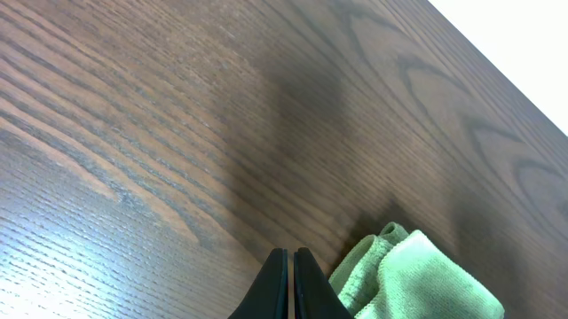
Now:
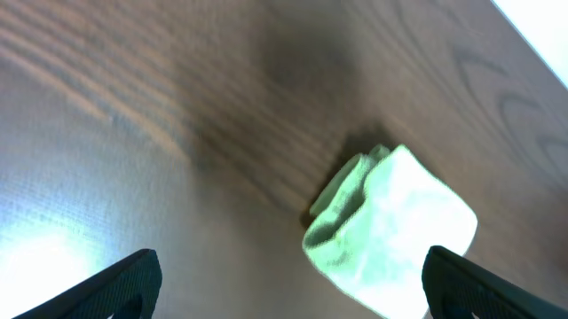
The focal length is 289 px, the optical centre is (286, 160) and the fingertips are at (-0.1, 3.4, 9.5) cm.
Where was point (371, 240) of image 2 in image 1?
out of view
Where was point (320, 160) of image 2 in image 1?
[332, 237]
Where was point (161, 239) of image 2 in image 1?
out of view
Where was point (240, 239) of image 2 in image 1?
out of view
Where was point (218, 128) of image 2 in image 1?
[227, 207]
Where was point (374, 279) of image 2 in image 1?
out of view
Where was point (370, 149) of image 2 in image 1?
[383, 226]
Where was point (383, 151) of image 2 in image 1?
[398, 231]
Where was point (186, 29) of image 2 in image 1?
[202, 109]
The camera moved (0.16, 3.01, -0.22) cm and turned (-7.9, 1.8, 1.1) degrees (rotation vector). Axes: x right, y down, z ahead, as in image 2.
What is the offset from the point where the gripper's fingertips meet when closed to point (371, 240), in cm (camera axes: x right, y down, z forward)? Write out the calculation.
Match in image 1: out of view, so can't triangulate
Depth by eye ≈ 22.5 cm
Right of the camera = (x − centre x) × depth / focal length = (371 − 286) × 22.5 / 289 = 6.6 cm
Down from the camera = (y − centre y) × depth / focal length = (240 − 160) × 22.5 / 289 = 6.2 cm
Offset = (right, down, depth) − fingertips = (6.6, 6.2, 22.5) − (-0.1, 3.4, 9.5) = (6.7, 2.8, 13.0) cm
Between the fingers? no
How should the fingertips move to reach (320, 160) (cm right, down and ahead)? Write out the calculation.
Match in image 1: (332, 237)
Lens distortion: small
With the camera's turn undone = (332, 237) rotated by (7.9, -1.8, -1.1) degrees = (323, 195)
Shift in y = 195 − 160 = 35 px
Pixels from centre = 195 − 160 = 35 px
Depth = (focal length × move down − pixels from centre × move ahead) / shift = (289 × 3.01 − 35 × (-0.22)) / 35 = (869.89 − (-7.7)) / 35 = 877.59 / 35 = 25.1 cm
Right of the camera = (x − centre x) × depth / focal length = (320 − 286) × 25.1 / 289 = 3.0 cm
Down from the camera = (y − centre y) × depth / focal length = (160 − 160) × 25.1 / 289 = 0.0 cm
Offset = (right, down, depth) − fingertips = (3.0, 0.0, 25.1) − (-0.1, 3.4, 9.5) = (3.1, -3.4, 15.6) cm
Between the fingers? no
